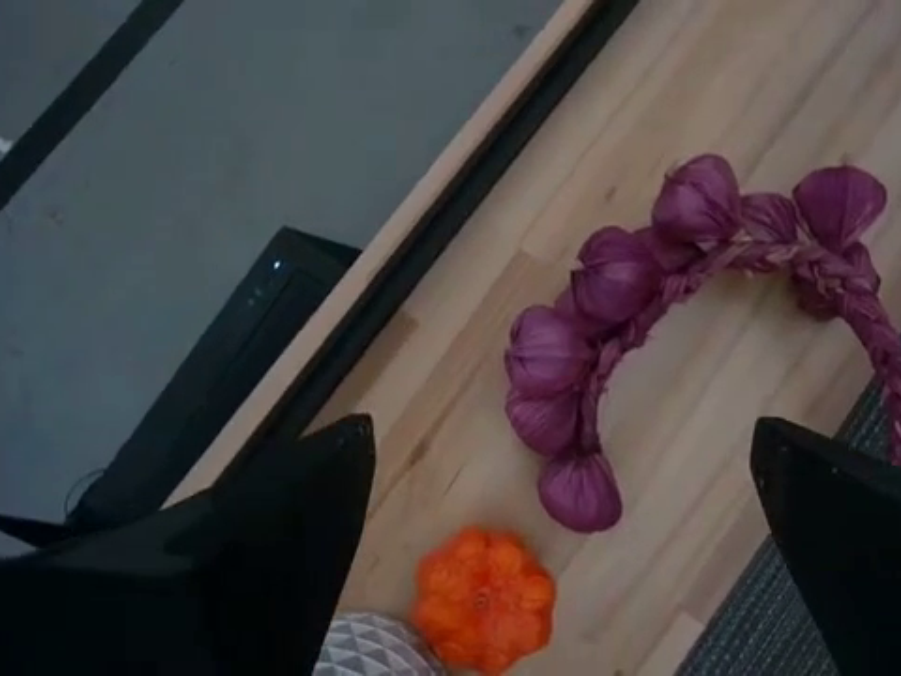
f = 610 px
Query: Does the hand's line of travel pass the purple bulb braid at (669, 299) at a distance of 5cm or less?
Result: Nope.
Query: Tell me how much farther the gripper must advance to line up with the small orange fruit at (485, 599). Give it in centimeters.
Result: 15.2cm.
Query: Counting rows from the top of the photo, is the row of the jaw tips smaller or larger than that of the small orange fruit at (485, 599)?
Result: Smaller.
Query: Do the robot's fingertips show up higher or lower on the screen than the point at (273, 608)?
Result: Higher.
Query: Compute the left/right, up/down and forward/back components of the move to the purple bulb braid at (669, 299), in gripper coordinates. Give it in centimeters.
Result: Right 7.0cm; down 3.5cm; forward 22.4cm.
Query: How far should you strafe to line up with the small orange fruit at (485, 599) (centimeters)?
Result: Left 2.9cm.
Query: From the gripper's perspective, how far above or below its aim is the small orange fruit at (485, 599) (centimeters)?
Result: Down 17.5cm.
